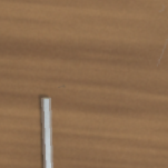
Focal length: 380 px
Guess how far pixel (59, 124) is from the lens. -> 14.4 cm.
If I'm looking through this camera, how far away is pixel (58, 166)? -> 14.6 cm.
How much distance separates the camera from pixel (105, 113)? -> 14.6 cm.
What's the camera's distance to pixel (66, 121)? -> 14.4 cm.
In the actual world, pixel (59, 124) is how far from pixel (66, 121)? -> 0.3 cm.
dist pixel (58, 166) to pixel (105, 113)? -> 2.7 cm.
